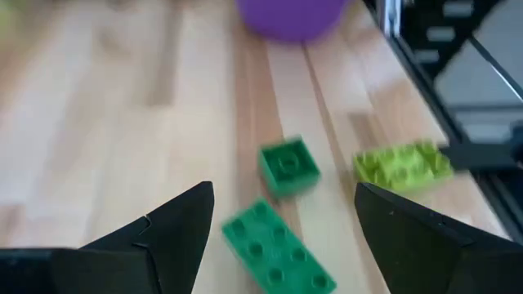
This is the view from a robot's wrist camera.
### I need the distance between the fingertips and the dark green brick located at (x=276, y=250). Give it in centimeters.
about 5 cm

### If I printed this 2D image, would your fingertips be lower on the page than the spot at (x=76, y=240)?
no

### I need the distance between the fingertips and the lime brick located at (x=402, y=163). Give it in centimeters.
about 11 cm

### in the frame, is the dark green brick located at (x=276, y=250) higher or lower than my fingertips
lower

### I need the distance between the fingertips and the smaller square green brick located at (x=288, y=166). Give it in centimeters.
about 7 cm

